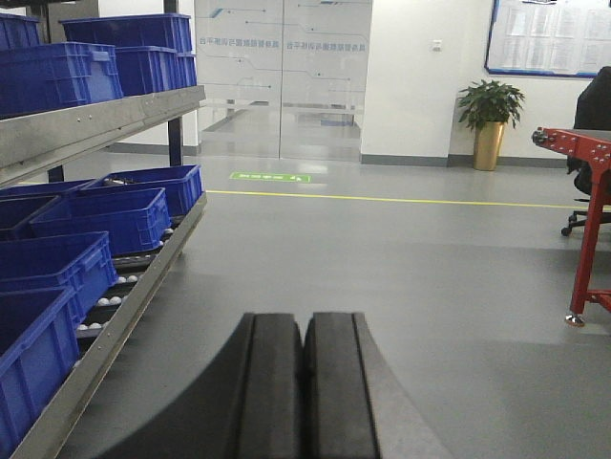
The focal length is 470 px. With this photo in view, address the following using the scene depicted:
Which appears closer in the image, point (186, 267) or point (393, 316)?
point (393, 316)

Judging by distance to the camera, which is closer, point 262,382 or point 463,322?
point 262,382

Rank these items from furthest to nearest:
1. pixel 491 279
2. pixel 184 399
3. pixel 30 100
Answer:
1. pixel 491 279
2. pixel 30 100
3. pixel 184 399

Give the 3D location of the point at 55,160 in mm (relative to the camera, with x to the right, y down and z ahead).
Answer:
(-460, -93, 899)

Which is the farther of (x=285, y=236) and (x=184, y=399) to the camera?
(x=285, y=236)

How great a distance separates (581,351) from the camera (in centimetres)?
179.7

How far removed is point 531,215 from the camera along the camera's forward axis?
3470mm

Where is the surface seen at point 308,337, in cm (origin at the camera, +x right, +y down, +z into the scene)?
(0.3, 3.0, 11.1)

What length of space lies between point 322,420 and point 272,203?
3516 millimetres

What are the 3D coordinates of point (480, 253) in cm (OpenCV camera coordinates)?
(105.9, 25.8, 271.0)

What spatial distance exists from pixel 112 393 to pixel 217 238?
138.5 centimetres

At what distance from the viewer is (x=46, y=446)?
2.833 feet

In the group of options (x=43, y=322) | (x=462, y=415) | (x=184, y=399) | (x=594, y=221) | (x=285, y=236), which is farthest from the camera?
(x=285, y=236)

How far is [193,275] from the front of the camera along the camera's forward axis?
91.62 inches

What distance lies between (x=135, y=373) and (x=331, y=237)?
155.7cm

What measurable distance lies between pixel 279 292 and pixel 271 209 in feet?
4.24

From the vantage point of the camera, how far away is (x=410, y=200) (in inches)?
148.26

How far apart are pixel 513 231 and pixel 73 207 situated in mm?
2621

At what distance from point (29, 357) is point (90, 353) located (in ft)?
0.70

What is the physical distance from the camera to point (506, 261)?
8.615 ft

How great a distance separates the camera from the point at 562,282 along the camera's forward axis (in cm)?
238.2

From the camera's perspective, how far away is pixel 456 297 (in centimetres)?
219.4

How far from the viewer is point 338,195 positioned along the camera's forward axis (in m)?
3.87
